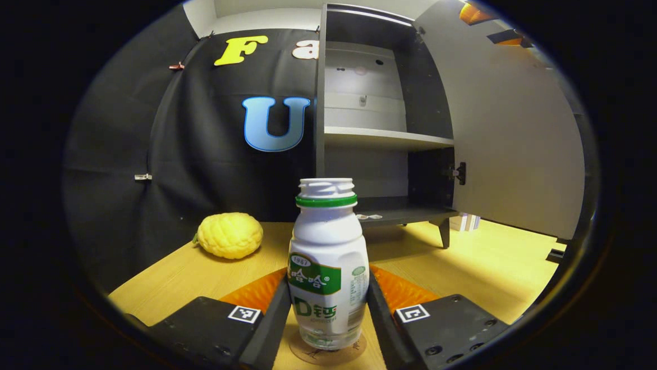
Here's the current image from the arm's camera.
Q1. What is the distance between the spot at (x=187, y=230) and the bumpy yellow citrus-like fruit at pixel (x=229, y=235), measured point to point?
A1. 53.8 centimeters

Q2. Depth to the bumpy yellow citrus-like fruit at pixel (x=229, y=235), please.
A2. 35.4 centimeters

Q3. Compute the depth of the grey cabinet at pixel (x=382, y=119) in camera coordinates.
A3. 62.3 centimeters

